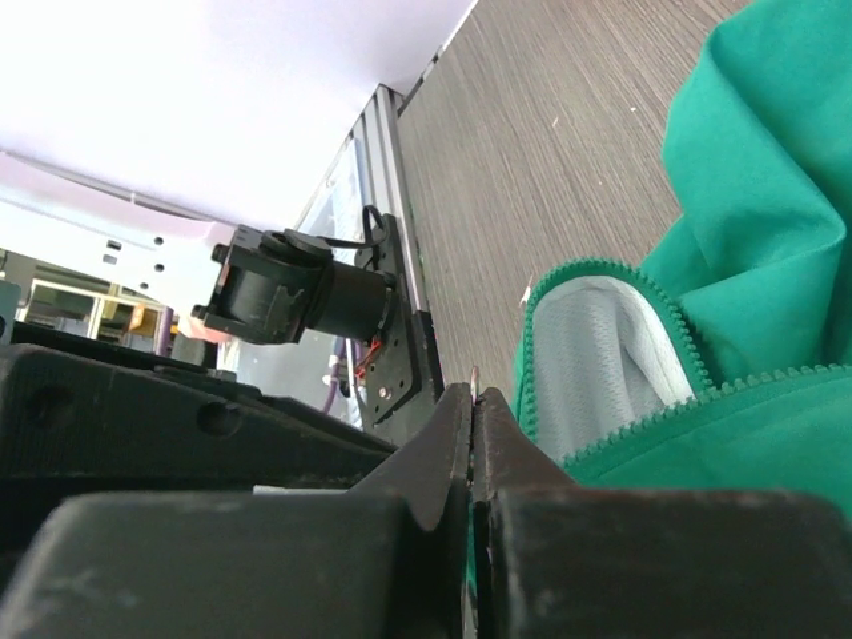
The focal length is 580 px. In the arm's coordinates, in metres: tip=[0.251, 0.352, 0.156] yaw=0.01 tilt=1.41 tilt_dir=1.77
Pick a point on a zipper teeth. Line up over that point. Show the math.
Zipper teeth: at (790, 373)
Spot straight below the gripper: (742, 469)
Gap right in the image ~ 0.052 m
Gap up in the image ~ 0.009 m
Image right, in the arm's axes = (cos(yaw), sin(yaw)) = (cos(0.01), sin(0.01)) = (1.000, 0.010)
Image up, in the arm's axes = (-sin(yaw), cos(yaw)) = (-0.010, 1.000)
Move = gap right * image right + gap up * image up = 0.052 * (1.000, 0.010) + 0.009 * (-0.010, 1.000) = (0.052, 0.010) m
New position = tip + move = (0.251, 0.352) + (0.052, 0.010) = (0.303, 0.362) m
Distance to move = sqrt(0.052**2 + 0.010**2) = 0.053 m
Already lined up (within 0.02 m)? 0.053 >= 0.02, so no
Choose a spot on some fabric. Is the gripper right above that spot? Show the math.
Fabric: at (844, 280)
Spot straight below the gripper: (742, 469)
Gap right in the image ~ 0.067 m
Gap up in the image ~ 0.040 m
Image right, in the arm's axes = (cos(yaw), sin(yaw)) = (cos(0.01), sin(0.01)) = (1.000, 0.010)
Image up, in the arm's axes = (-sin(yaw), cos(yaw)) = (-0.010, 1.000)
Move = gap right * image right + gap up * image up = 0.067 * (1.000, 0.010) + 0.040 * (-0.010, 1.000) = (0.067, 0.041) m
New position = tip + move = (0.251, 0.352) + (0.067, 0.041) = (0.318, 0.393) m
Distance to move = sqrt(0.067**2 + 0.041**2) = 0.079 m
Lined up (within 0.02 m)? 0.079 >= 0.02, so no
